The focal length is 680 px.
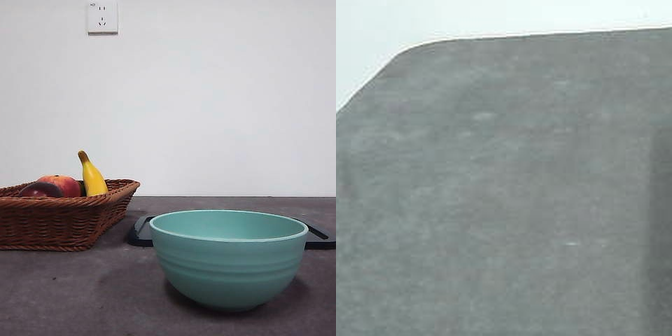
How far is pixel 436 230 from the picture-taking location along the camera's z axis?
408 mm

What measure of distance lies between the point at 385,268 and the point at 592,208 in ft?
0.406

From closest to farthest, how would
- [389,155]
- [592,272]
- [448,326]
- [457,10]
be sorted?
[448,326]
[592,272]
[389,155]
[457,10]

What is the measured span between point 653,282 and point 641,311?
2.3 centimetres

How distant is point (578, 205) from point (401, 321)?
0.436ft

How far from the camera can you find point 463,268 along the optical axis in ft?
1.211

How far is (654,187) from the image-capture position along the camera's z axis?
16.39 inches

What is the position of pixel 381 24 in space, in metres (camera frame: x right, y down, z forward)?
(-0.129, -0.153, 0.775)

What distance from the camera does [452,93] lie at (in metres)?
0.626

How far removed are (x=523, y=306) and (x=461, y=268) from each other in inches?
2.06

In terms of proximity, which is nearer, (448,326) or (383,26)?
(448,326)

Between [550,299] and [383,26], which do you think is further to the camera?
[383,26]

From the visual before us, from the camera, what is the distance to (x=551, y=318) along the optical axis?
1.049 feet

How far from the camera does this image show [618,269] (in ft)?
1.135

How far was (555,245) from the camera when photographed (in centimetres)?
37.6

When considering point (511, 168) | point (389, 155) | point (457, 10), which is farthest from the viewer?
point (457, 10)

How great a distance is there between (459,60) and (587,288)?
0.426 metres

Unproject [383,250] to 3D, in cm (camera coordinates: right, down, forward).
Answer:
(-6.9, 4.7, 39.7)

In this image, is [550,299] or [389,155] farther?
[389,155]

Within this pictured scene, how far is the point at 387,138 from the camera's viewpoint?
54.7 cm

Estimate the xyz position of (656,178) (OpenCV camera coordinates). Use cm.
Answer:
(9.7, 0.6, 42.8)

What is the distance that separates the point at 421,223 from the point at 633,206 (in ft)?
0.423

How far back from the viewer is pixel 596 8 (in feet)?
2.362
